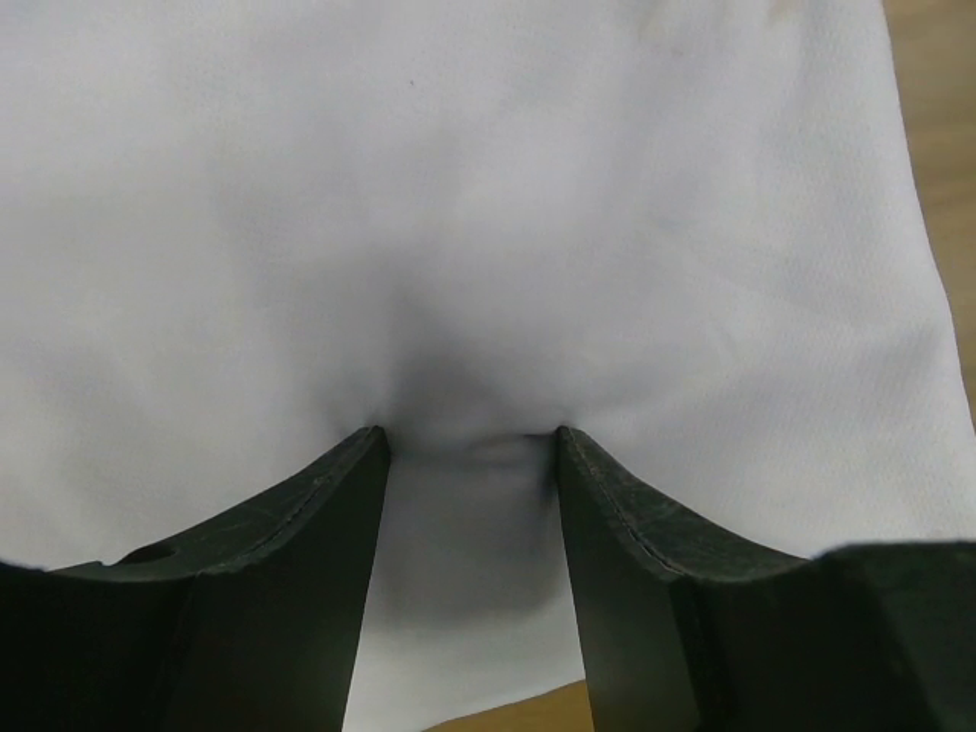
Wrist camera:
What distance is the white cloth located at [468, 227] from the camera at?
1: 7.3 cm
2: 13.5 cm
3: 3.9 cm
4: 25.1 cm
-> 2
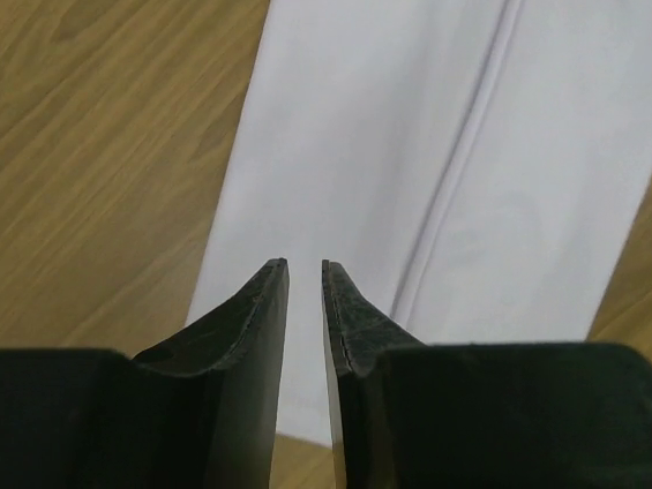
What distance is the white cloth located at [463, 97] from the camera at?
1: 103.5 cm
2: 24.5 cm
3: 50.4 cm
-> 2
